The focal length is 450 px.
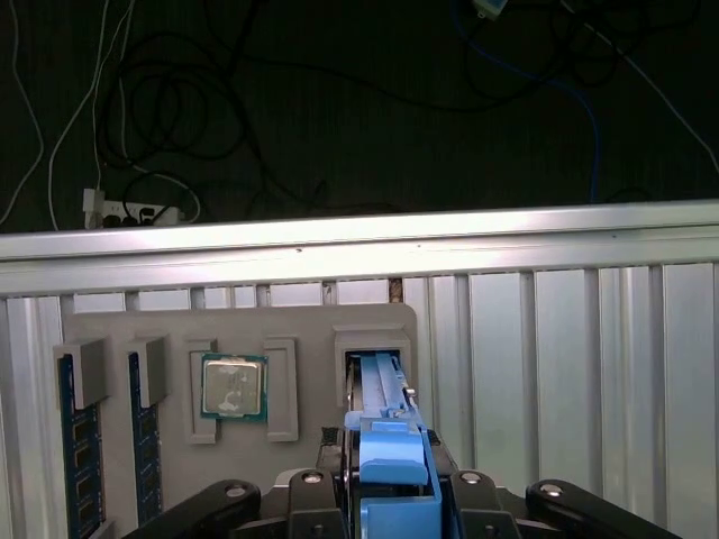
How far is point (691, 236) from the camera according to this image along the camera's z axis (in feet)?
0.888

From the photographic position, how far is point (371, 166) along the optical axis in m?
1.093

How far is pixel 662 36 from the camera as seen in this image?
43.02 inches

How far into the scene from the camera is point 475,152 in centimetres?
109.6

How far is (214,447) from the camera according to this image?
0.264m

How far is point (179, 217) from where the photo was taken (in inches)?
43.00

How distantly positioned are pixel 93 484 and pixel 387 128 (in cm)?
99.1

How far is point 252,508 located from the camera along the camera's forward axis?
3.89 inches

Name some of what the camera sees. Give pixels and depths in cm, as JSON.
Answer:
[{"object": "memory sticks", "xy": [84, 450], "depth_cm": 24.9}, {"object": "ribbed tabletop", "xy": [562, 338], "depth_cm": 27.3}, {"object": "grey tray", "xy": [316, 328], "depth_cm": 26.3}, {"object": "processor", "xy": [233, 387], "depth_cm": 25.0}, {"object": "disk", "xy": [382, 387], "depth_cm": 17.8}]

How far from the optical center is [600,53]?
109.1 centimetres

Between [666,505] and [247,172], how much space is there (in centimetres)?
102.1

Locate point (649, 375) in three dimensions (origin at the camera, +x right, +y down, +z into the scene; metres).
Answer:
(0.181, 0.063, 0.275)

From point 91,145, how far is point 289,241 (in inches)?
42.46

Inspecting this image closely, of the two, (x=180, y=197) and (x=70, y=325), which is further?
(x=180, y=197)

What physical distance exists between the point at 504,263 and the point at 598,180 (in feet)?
3.300

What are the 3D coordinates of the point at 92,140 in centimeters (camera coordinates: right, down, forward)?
(-66.3, -33.5, 109.3)
